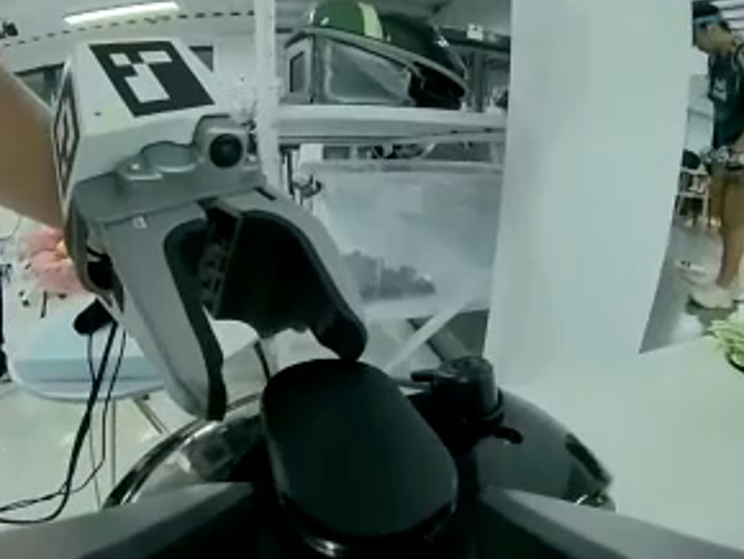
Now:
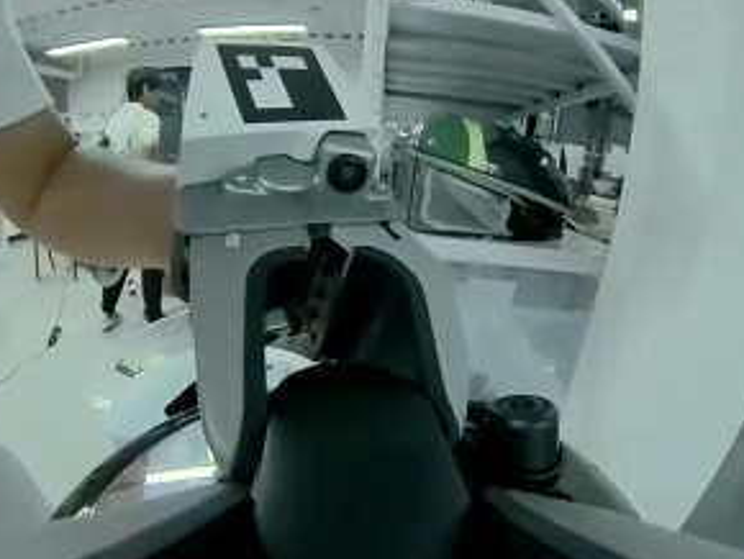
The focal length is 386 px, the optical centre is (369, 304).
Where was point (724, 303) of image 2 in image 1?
[624, 112]
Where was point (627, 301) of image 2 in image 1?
[535, 133]
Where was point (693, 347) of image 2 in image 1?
[606, 155]
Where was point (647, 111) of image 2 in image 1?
out of view
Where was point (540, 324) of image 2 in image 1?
[455, 192]
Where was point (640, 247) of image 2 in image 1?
[538, 82]
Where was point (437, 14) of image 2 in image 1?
out of view
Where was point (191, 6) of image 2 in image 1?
out of view
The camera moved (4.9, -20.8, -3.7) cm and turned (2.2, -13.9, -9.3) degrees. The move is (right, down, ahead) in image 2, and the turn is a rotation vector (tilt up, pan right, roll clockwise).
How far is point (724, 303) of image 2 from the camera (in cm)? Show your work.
In image 1: (624, 112)
Lens distortion: too large to triangulate
Depth ≈ 44.3 cm
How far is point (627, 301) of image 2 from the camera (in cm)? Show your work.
In image 1: (535, 133)
Lens distortion: too large to triangulate
Depth ≈ 56.7 cm
